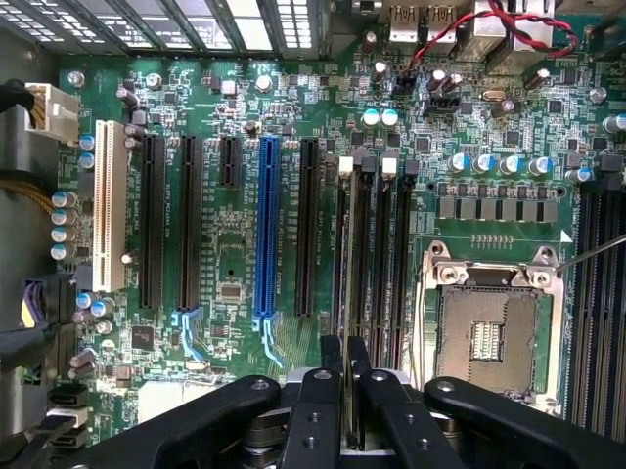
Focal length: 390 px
What's the distance from my viewpoint to the surface at column 365, row 122? I need it in millimeters. 193 millimetres
What's the range from the camera to the surface at column 398, row 323? I need it in millimeters. 198 millimetres
Measure how far the surface at column 565, row 217 and the surface at column 512, row 189 are from each other. I need it in millimeters. 32 millimetres
How much is the distance from the surface at column 365, row 122 to the surface at column 111, row 330? I need it in millimeters. 174 millimetres
How far is the surface at column 234, row 320 from where the picture was taken? I need it in millimeters. 205 millimetres
Distance of the surface at column 111, row 330 from the lens? I need it in millimeters. 207 millimetres
